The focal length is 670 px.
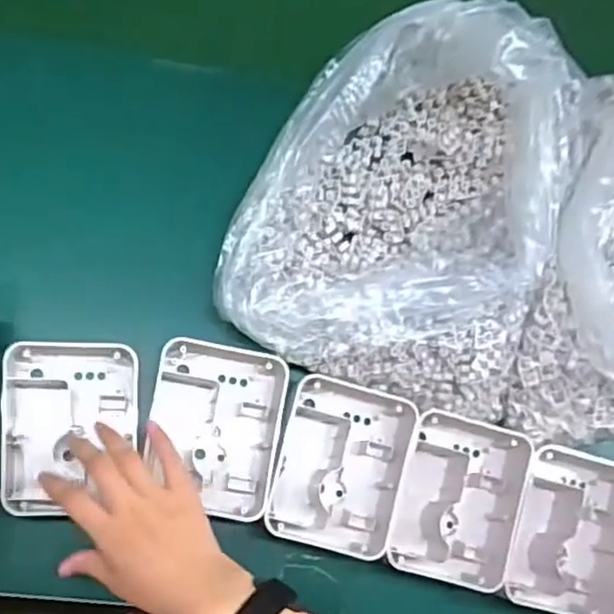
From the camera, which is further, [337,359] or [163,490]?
[337,359]

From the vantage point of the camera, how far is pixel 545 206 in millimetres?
527

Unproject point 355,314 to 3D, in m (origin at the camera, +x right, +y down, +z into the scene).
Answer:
(0.032, 0.009, 0.514)

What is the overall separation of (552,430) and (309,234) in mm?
252

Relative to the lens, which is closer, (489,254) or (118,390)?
(118,390)

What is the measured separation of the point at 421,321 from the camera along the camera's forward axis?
0.548 meters

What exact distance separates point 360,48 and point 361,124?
0.278 feet

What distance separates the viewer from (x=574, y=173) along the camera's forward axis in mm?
584

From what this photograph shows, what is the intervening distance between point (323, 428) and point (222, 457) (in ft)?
0.282

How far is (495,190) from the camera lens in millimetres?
584

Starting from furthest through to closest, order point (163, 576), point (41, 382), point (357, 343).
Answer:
point (357, 343)
point (41, 382)
point (163, 576)

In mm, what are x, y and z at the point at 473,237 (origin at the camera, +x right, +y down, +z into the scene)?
(126, -48, 579)

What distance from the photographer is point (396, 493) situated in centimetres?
51.6

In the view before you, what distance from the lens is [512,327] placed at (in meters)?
0.557

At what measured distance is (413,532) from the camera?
1.780 feet

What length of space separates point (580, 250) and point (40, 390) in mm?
415

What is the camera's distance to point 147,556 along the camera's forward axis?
396 mm

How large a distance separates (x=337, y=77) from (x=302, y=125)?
0.124ft

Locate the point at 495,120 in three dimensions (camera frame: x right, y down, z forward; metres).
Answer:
(0.139, -0.136, 0.592)

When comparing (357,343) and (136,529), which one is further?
(357,343)

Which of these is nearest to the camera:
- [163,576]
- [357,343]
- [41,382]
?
[163,576]

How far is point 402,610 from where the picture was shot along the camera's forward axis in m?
0.563

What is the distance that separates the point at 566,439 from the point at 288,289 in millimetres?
263
